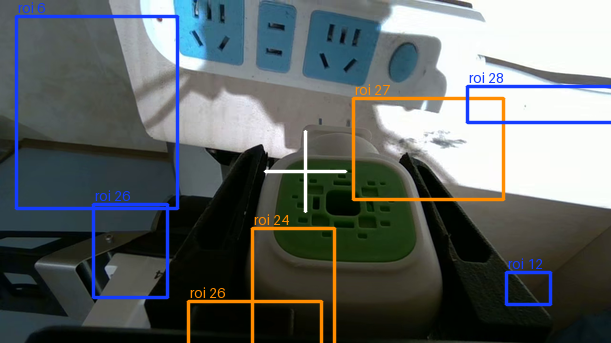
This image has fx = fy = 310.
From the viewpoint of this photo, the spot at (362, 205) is 8.1 cm away.
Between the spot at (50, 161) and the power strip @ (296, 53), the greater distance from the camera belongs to the spot at (50, 161).
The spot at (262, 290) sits 7.0 cm from the camera.
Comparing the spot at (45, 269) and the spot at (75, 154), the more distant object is the spot at (75, 154).
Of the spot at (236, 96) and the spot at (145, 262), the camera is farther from the spot at (145, 262).
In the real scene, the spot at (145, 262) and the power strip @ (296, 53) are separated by 33.1 cm, point to point.
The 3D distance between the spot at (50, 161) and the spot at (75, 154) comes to 8.5 cm.
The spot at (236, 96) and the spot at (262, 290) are 17.8 cm apart.
